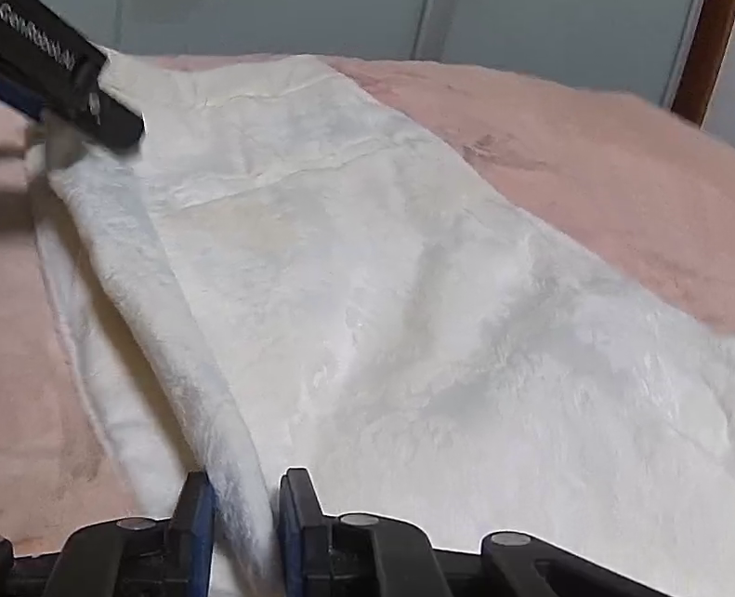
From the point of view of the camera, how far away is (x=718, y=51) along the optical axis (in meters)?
1.47

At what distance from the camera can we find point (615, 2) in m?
1.33

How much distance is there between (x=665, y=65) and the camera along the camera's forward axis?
4.990ft

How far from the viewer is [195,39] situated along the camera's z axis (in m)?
0.88

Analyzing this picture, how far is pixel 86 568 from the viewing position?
0.08m

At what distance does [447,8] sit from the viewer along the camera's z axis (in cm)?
111.3

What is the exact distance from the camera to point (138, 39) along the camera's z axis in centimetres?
83.2

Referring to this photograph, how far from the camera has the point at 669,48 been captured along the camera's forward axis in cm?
149.7
